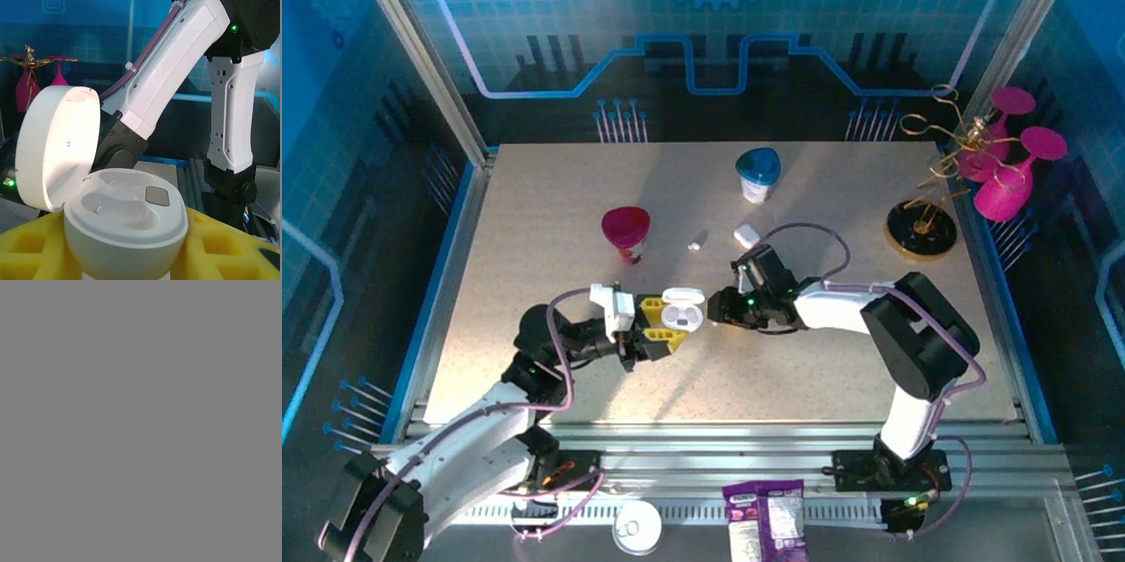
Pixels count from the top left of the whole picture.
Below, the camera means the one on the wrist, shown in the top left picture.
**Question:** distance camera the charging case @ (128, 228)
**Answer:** 73 mm.

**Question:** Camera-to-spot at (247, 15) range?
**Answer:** 273 mm.

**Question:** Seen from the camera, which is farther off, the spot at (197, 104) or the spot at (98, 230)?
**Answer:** The spot at (197, 104).

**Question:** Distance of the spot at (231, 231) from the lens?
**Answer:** 77 mm.

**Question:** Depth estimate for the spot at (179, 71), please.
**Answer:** 270 mm.

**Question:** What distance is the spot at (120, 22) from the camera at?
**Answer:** 673 mm.

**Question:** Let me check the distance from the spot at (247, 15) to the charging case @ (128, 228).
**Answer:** 294 mm.

